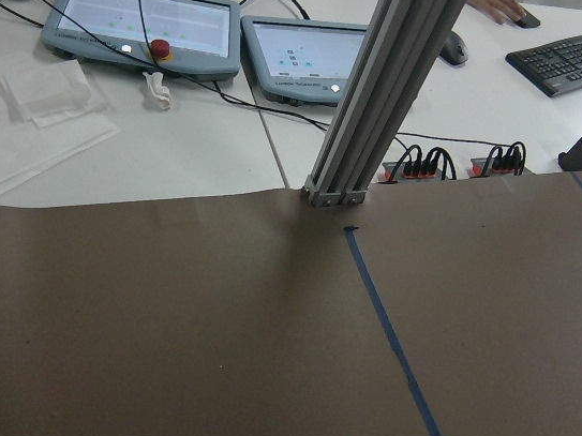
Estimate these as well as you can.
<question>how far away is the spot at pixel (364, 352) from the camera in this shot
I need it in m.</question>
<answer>0.470 m</answer>
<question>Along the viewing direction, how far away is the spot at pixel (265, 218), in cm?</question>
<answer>53.8 cm</answer>
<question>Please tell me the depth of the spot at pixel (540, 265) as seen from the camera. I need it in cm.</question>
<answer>59.8 cm</answer>
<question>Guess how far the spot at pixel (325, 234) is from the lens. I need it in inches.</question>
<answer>21.5 in</answer>
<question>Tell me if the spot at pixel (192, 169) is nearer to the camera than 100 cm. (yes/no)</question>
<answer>Yes</answer>
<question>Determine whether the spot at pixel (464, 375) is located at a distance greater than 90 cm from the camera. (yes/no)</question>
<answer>No</answer>
